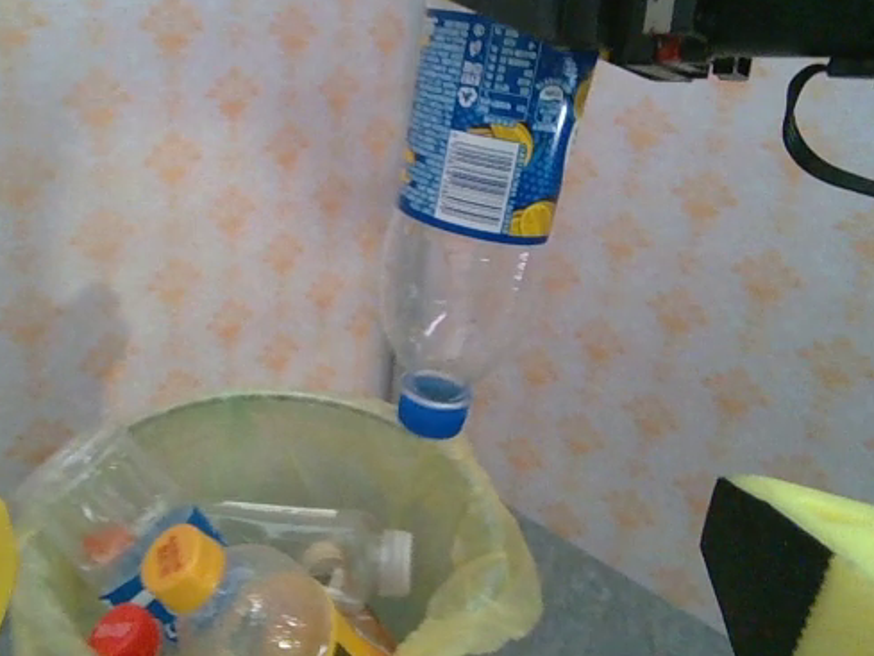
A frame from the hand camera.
Side of the red cap seen at x=127, y=637 the gripper is on (as seen in the image): right
From the camera's view, the plastic bottle seen at x=254, y=617 is located, with respect to the hand, on the left.
